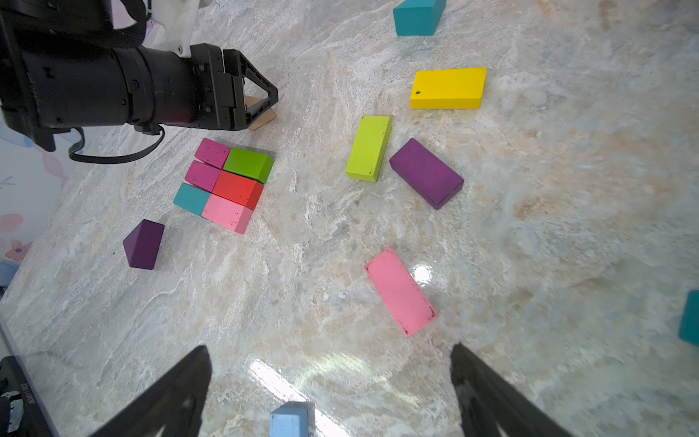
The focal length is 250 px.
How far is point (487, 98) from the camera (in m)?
0.224
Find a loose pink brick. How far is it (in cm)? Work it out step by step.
Position in the image: (401, 291)
Edges: (384, 302), (415, 281)
Size in the image = √((415 − 384)² + (302 − 281)²) = 37 px
Real size ≈ 2.9 cm
Distance = focal length × real size / size in the image = 250 × 2.9 / 37 = 19.6 cm
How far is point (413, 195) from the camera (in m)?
0.225
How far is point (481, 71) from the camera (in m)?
0.217
